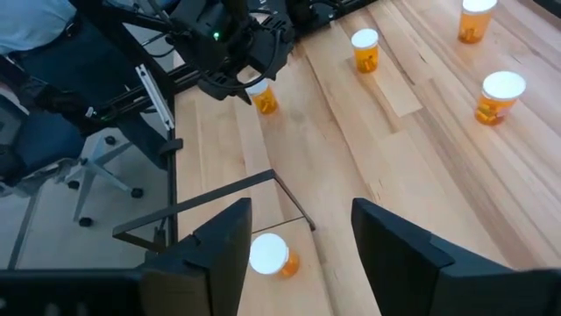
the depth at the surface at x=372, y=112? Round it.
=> Approx. 49 centimetres
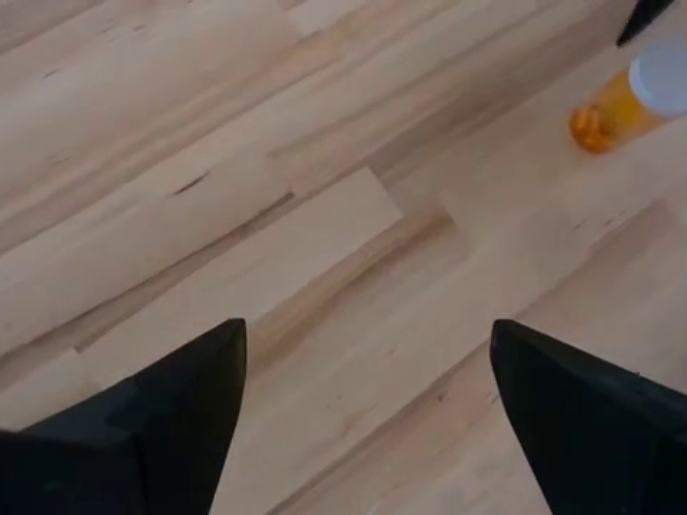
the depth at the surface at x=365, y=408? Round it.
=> Approx. 28 centimetres
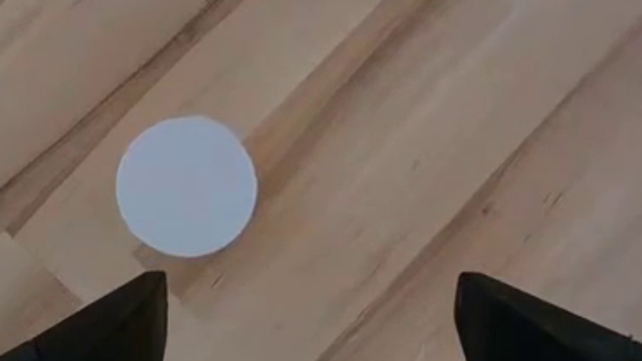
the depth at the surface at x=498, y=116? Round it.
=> Approx. 27 centimetres
